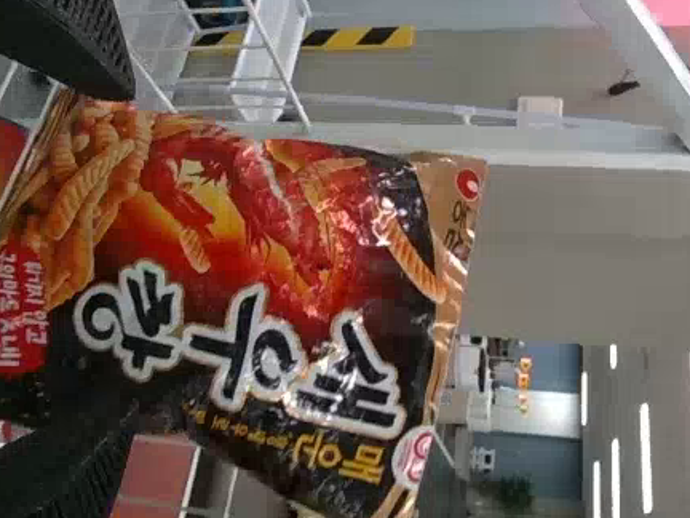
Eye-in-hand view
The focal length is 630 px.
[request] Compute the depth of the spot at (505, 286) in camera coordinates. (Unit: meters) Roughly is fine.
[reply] 1.73 m
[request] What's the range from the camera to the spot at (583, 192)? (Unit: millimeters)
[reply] 1445 mm
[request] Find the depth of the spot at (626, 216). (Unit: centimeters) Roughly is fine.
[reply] 140 cm
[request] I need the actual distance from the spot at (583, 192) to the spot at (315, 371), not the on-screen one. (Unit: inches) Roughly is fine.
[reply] 53 in
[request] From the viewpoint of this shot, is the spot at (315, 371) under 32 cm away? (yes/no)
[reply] Yes
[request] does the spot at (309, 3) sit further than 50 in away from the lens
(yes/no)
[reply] Yes
